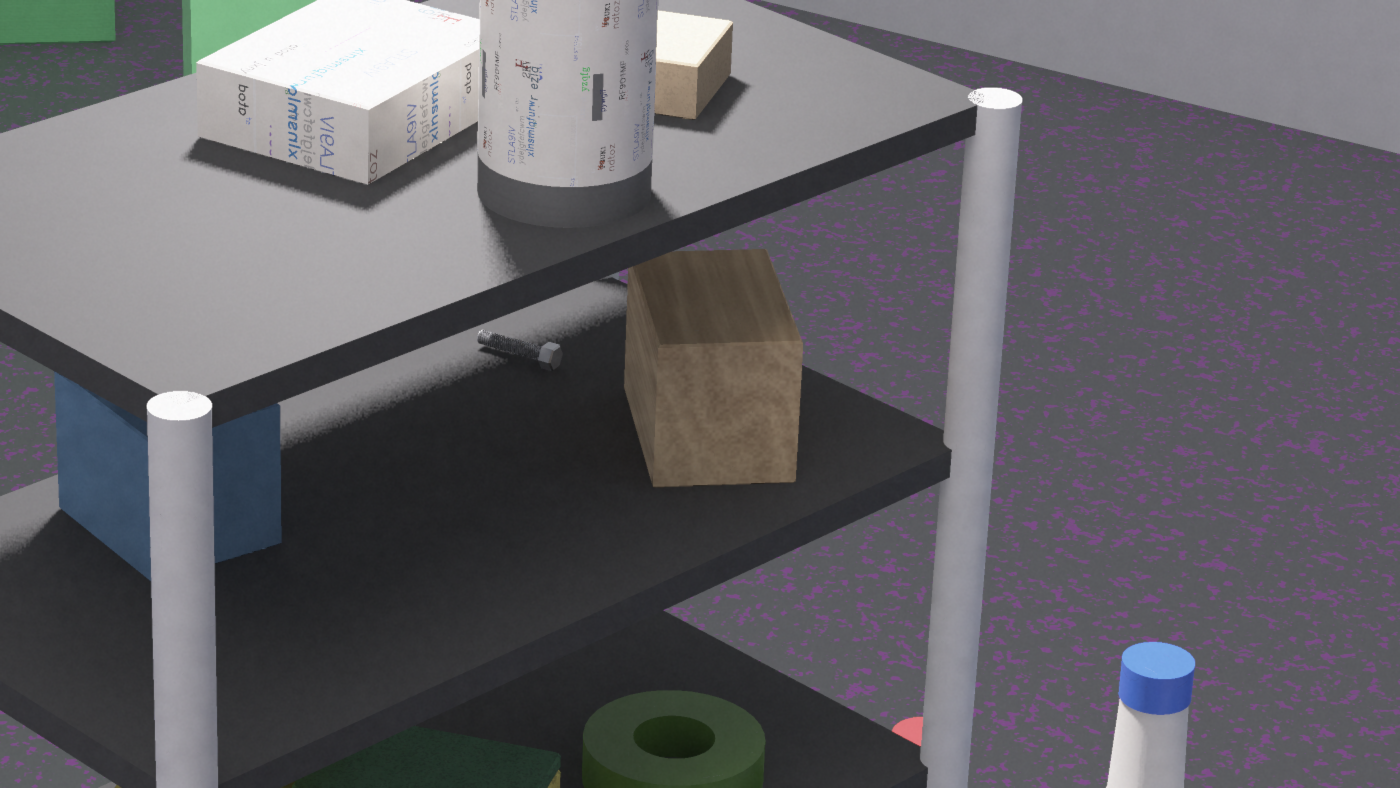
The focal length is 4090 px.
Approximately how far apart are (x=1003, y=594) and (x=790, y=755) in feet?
7.163

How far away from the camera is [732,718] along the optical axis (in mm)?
1602

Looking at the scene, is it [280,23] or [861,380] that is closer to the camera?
[280,23]

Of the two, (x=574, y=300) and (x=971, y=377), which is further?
(x=574, y=300)

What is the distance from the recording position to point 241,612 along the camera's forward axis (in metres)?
1.417

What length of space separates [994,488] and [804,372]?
93.89 inches

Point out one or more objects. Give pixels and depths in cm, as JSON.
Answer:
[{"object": "box", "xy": [344, 86], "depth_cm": 140.1}]

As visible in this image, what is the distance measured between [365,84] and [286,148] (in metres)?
0.036

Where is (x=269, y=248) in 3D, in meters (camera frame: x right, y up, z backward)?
(-0.142, 0.048, -1.350)

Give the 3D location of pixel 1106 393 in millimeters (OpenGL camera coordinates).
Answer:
(414, 1, -4168)

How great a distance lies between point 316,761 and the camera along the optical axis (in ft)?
4.422

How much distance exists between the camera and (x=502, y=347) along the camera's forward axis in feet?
5.259

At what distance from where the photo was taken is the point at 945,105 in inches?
58.40

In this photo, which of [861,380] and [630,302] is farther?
[861,380]

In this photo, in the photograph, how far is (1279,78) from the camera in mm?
4801

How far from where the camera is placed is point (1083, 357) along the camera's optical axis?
4.241m

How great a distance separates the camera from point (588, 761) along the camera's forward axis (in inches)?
62.14

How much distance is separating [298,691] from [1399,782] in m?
2.280
